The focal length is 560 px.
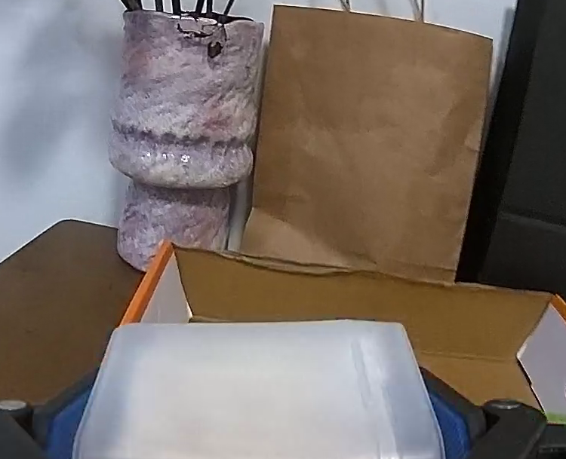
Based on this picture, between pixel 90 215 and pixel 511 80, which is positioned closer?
pixel 511 80

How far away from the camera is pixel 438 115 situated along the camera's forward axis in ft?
1.579

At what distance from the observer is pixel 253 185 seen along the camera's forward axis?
570 millimetres

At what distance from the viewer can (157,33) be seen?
43.1 cm

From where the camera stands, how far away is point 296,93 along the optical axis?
509 mm

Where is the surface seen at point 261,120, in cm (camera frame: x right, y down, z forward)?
(-2.0, -10.3, 52.7)

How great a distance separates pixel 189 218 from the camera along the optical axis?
1.659ft

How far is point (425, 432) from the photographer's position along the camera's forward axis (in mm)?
100

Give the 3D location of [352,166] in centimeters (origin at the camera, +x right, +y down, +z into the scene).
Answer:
(6.2, -5.6, 50.5)

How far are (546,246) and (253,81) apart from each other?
29.5cm

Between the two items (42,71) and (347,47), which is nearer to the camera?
(347,47)

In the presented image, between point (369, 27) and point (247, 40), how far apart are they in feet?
0.362

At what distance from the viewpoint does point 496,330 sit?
454 millimetres

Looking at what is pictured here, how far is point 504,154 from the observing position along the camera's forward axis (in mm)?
458

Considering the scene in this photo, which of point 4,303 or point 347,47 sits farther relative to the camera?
point 347,47

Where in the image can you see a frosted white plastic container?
[256,413]

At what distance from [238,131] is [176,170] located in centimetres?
6.5
